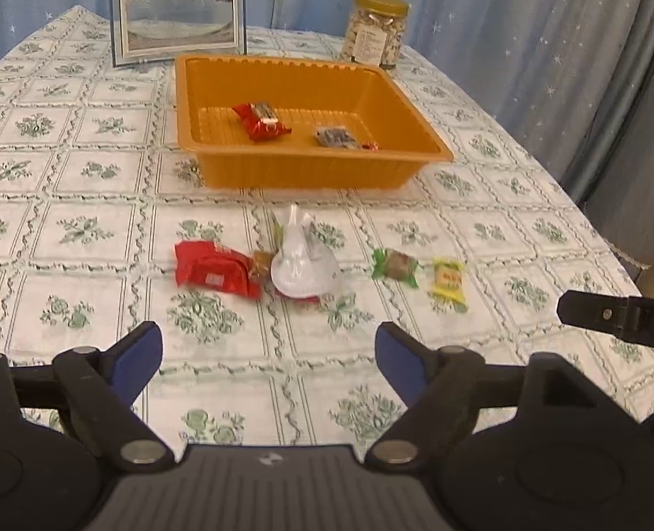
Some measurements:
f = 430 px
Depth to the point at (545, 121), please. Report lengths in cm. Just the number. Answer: 127.2
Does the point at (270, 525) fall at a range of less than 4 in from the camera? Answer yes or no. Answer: yes
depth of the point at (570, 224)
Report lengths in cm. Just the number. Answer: 50.0
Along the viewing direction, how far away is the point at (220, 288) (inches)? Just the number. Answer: 12.2
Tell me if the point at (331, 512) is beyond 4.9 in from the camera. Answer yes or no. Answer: no
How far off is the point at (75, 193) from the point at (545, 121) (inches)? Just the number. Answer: 55.7
